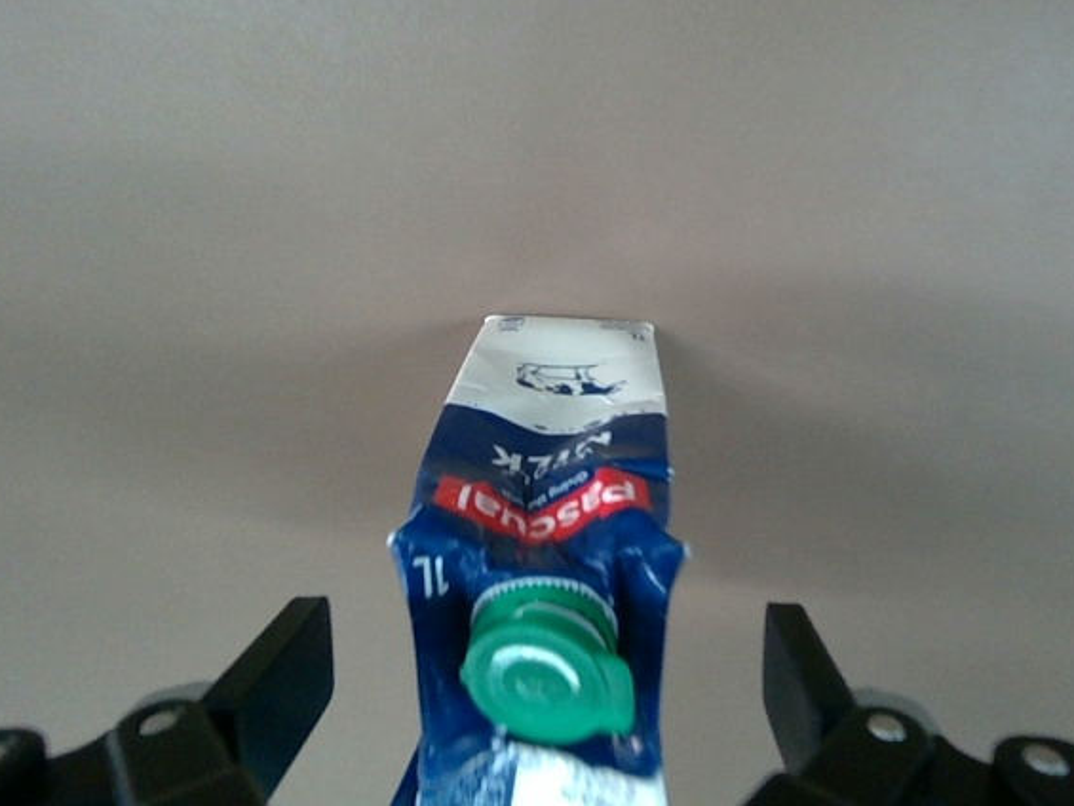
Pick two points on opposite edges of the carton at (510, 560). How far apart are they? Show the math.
Actual size ≈ 6.0 cm
Edge pixels: (396, 560), (683, 560)
Apparent size = 683 - 396 = 287 px
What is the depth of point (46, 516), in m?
0.358
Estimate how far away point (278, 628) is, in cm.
13.4
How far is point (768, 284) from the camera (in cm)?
32.1
